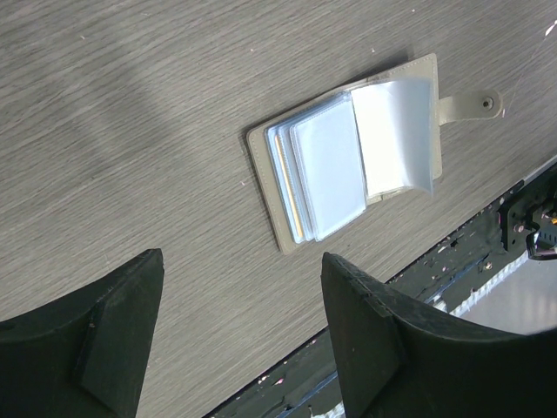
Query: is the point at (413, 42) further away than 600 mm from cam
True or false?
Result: false
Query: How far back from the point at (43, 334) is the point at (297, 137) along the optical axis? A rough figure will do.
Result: approx. 186 mm
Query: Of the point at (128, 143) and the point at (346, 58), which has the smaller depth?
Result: the point at (128, 143)
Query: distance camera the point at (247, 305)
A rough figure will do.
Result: approx. 301 mm
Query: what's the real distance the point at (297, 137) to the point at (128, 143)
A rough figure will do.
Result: approx. 106 mm
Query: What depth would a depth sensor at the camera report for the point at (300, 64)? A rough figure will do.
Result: approx. 253 mm
